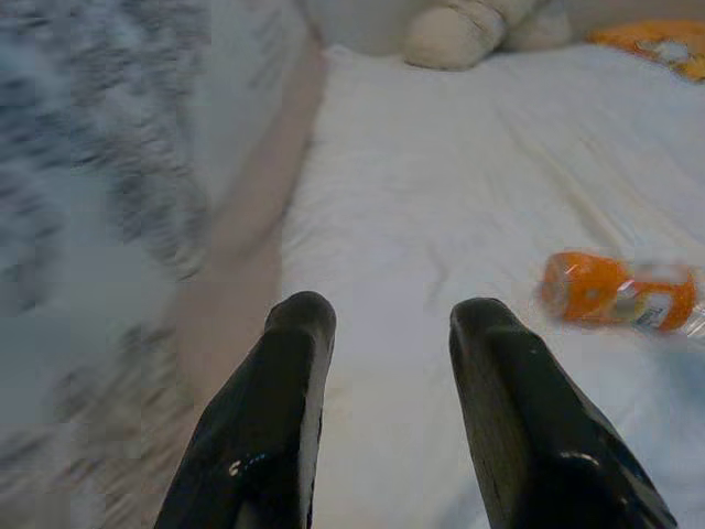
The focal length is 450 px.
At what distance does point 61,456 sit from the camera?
17.3 centimetres

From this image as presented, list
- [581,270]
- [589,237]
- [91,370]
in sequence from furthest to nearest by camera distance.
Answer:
[589,237] → [581,270] → [91,370]

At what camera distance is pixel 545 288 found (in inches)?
15.10

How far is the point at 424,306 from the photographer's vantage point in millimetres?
397

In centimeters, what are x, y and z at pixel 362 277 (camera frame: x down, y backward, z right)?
(1.1, -43.3, 0.7)

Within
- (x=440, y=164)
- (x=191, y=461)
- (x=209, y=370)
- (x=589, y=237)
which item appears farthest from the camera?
(x=440, y=164)

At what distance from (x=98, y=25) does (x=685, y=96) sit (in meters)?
0.971

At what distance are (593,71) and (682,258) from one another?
0.660m

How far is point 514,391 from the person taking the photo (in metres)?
0.066

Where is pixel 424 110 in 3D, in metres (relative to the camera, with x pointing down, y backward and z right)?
(-0.274, -0.796, 0.122)

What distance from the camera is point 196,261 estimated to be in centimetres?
31.0

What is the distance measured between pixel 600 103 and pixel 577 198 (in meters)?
0.388

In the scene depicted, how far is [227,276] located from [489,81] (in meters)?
0.763

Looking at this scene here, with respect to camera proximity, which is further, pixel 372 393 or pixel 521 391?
pixel 372 393

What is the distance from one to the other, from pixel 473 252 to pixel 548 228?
0.101 m

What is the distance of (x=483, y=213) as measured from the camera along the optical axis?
520mm

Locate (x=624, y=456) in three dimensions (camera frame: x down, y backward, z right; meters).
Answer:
(0.026, -0.061, 0.036)

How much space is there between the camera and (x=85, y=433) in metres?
0.188

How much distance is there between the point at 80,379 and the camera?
0.192 m

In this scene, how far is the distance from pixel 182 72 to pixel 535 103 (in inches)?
26.66

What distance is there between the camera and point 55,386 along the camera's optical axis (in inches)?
7.02

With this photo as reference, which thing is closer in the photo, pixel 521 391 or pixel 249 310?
pixel 521 391

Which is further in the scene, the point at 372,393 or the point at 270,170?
the point at 270,170
